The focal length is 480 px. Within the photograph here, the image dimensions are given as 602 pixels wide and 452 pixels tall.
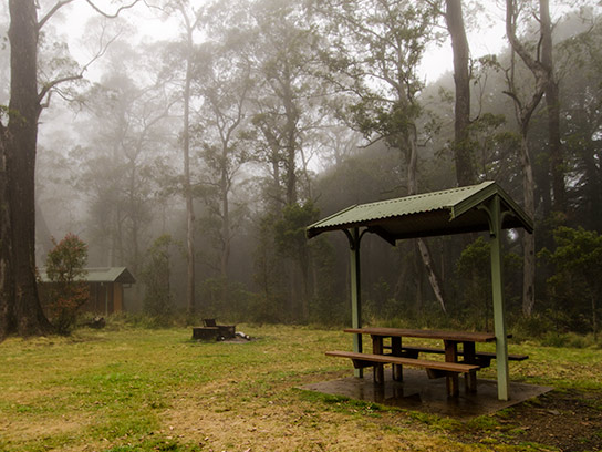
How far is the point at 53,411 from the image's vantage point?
15.8 feet

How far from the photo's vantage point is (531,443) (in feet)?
12.2

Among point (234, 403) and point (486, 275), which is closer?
point (234, 403)

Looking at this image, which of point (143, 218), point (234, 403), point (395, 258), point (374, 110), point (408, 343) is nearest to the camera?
point (234, 403)

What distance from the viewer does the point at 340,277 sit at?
23621 mm

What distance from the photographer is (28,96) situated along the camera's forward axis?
42.1ft

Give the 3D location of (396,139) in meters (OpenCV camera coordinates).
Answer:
(3.29, -3.02, 17.10)

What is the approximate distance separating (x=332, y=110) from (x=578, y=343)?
58.3 ft

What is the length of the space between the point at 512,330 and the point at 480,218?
20.5ft

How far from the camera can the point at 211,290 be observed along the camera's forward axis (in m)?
21.6

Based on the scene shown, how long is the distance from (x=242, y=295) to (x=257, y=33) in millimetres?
11990

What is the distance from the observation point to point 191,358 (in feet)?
28.8

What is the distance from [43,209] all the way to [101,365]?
39.8 metres

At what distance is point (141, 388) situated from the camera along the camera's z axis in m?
5.98

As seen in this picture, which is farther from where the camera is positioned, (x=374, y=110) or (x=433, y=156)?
(x=433, y=156)

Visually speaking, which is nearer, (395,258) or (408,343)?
(408,343)

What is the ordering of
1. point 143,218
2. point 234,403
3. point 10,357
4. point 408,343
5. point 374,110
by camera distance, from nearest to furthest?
point 234,403
point 10,357
point 408,343
point 374,110
point 143,218

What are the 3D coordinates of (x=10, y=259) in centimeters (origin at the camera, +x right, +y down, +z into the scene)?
(-742, 86, 1187)

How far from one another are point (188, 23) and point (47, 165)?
20.8 m

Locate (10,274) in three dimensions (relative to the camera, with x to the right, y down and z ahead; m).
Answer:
(-7.38, 1.22, 11.82)

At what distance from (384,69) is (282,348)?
34.4 ft

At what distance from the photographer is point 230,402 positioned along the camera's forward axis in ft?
16.9

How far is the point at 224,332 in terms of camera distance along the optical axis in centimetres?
1209
